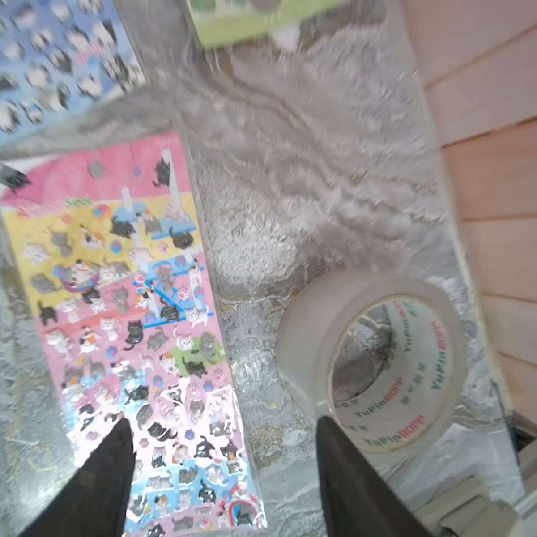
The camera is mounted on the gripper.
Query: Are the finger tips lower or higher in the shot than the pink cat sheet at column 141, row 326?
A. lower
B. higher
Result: A.
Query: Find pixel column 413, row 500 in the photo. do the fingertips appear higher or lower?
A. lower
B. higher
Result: B.
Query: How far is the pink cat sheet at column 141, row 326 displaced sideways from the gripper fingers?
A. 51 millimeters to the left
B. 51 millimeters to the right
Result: A.
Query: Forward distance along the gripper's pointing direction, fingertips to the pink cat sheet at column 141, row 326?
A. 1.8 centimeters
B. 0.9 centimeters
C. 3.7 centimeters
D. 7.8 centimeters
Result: D.
